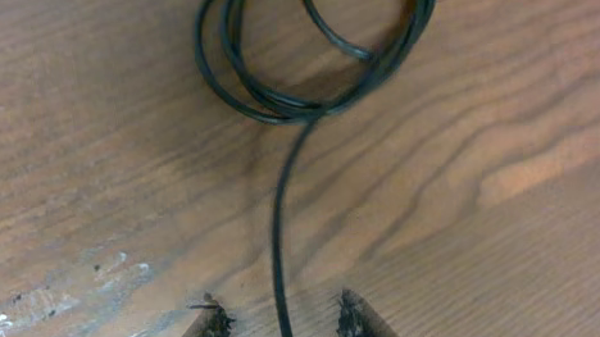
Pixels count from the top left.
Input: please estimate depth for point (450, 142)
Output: 0.251 m.
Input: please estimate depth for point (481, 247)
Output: 0.244 m.
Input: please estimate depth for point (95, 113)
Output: 0.210 m.
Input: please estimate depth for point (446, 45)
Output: 0.260 m.
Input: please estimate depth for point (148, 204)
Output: 0.209 m.
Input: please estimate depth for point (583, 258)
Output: 0.258 m.
